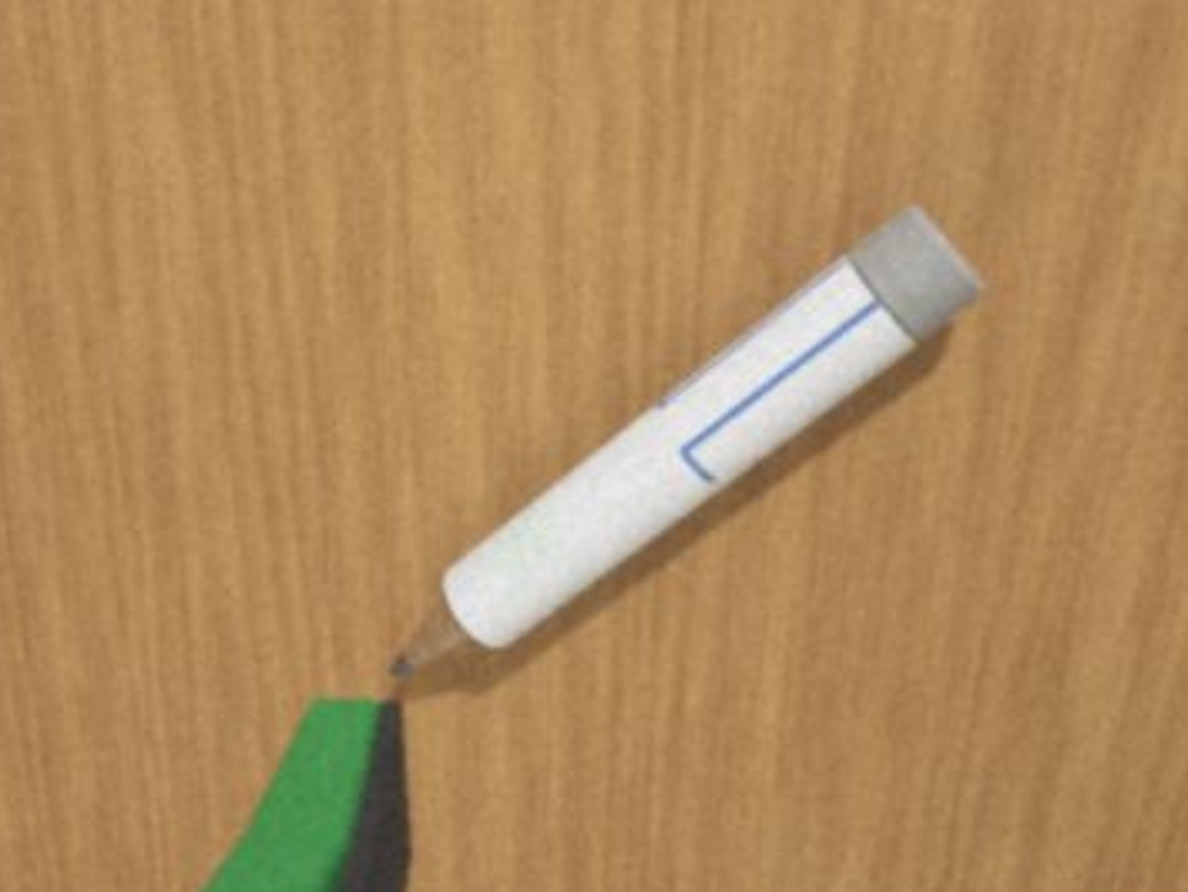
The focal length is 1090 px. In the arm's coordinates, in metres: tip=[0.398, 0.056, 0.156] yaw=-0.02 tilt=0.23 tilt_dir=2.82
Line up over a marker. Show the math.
Marker: at (703, 437)
Going straight down, the gripper lands at: (815, 440)
Gap right in the image ≈ -0.018 m
Gap up in the image ≈ 0.006 m
Image right, in the arm's axes = (cos(yaw), sin(yaw)) = (cos(-0.02), sin(-0.02)) = (1.000, -0.020)
Image up, in the arm's axes = (-sin(yaw), cos(yaw)) = (0.020, 1.000)
Move = gap right × image right + gap up × image up = -0.018 × (1.000, -0.020) + 0.006 × (0.020, 1.000) = (-0.018, 0.006) m
New position = tip + move = (0.398, 0.056) + (-0.018, 0.006) = (0.380, 0.062) m
Distance to move = √((-0.018)² + 0.006²) = 0.019 m
Lined up already (within 0.02 m)? 0.019 < 0.02, so yes
